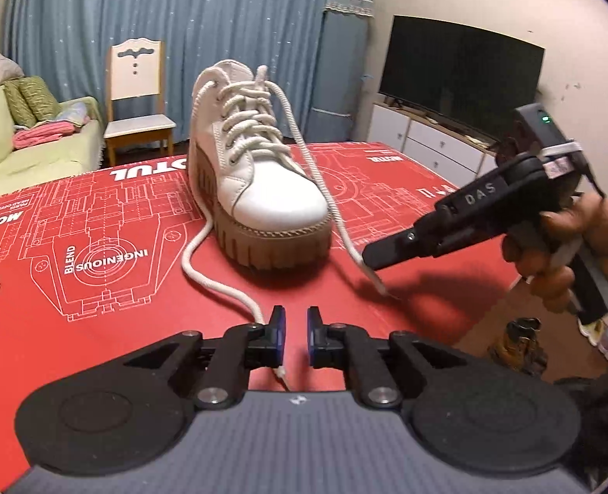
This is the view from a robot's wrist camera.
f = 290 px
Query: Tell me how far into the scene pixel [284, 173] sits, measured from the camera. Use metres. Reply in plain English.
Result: Estimated at 0.231 metres.
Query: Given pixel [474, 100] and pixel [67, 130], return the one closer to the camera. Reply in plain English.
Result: Going with pixel [67, 130].
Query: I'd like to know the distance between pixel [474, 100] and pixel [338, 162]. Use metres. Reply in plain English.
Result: Around 1.636 metres.
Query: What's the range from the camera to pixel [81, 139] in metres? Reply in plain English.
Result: Depth: 1.134 metres.
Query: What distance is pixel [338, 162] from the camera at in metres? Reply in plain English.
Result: The depth is 0.455 metres.
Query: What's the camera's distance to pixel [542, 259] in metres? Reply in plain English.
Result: 0.149 metres from the camera.
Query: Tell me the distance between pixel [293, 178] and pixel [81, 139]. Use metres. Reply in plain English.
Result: I get 1.574 metres.
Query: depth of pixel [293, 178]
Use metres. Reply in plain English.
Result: 0.232 metres from the camera.
